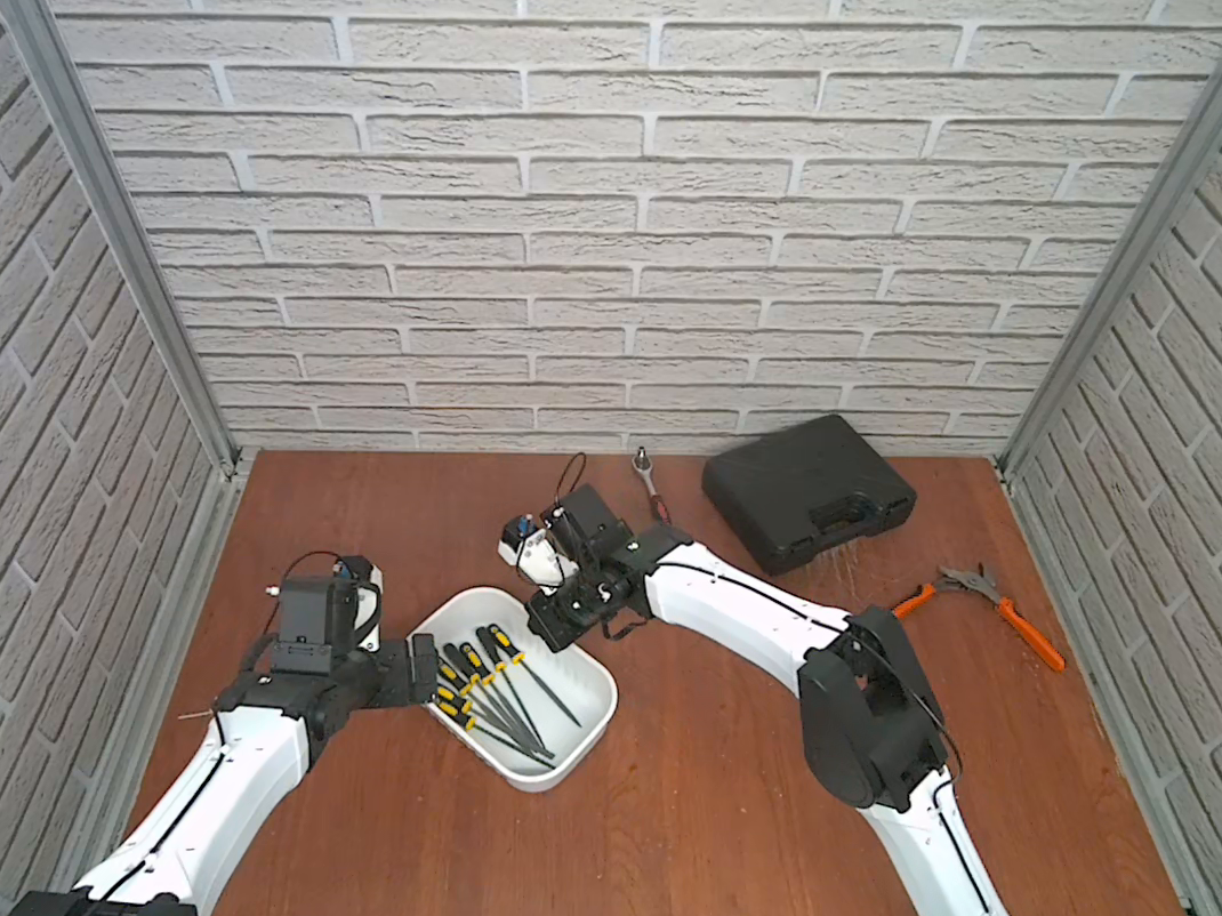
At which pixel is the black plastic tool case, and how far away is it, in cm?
(792, 497), 113.9 cm
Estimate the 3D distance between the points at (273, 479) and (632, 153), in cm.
67.5
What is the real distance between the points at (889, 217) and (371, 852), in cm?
92.8
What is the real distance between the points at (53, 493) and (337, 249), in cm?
42.7
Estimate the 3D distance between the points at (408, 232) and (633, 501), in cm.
45.7
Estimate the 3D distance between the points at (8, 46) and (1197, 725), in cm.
140.4
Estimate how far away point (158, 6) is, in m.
0.807
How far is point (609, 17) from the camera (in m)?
0.813
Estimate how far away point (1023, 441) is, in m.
1.213
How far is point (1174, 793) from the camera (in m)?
0.937
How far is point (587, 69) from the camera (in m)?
0.852
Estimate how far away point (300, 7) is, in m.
0.808
